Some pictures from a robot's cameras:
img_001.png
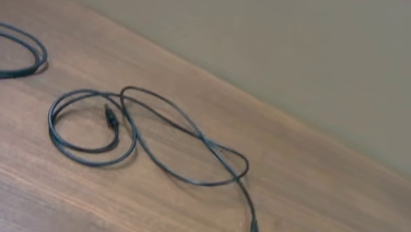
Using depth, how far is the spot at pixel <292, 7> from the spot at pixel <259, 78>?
13.3cm

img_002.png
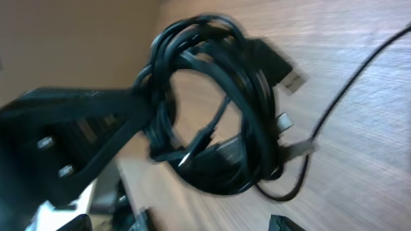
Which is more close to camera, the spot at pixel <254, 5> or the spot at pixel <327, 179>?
The spot at pixel <327, 179>

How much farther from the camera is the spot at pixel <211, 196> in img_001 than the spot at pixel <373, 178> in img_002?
17.1cm

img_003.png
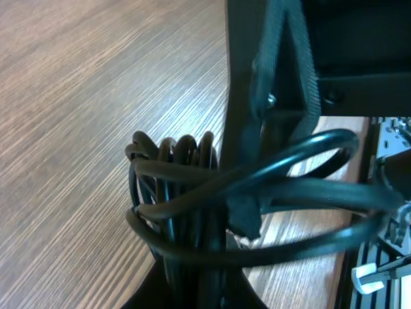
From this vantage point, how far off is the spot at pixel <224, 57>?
37.7cm

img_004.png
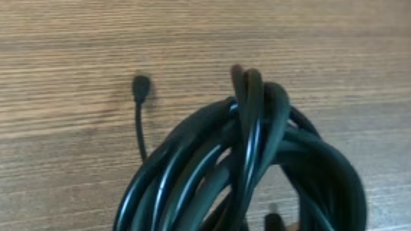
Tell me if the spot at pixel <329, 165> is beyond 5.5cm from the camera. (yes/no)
Yes

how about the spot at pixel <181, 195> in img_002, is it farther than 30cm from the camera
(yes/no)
Yes

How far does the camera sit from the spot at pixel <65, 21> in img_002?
74.5cm

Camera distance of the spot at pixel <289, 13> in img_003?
8.0cm

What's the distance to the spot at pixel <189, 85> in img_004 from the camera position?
29.1cm

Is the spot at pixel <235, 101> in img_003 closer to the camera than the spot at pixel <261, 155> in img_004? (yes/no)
Yes

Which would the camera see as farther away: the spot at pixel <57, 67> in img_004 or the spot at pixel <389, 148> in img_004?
The spot at pixel <389, 148> in img_004

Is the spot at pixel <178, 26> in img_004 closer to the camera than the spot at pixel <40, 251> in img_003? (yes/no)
No

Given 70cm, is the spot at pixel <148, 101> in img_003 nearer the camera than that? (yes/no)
Yes

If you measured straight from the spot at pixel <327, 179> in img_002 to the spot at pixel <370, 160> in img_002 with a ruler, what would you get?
3.8cm

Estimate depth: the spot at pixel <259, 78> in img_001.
62.6cm

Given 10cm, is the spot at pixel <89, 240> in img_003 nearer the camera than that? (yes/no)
No

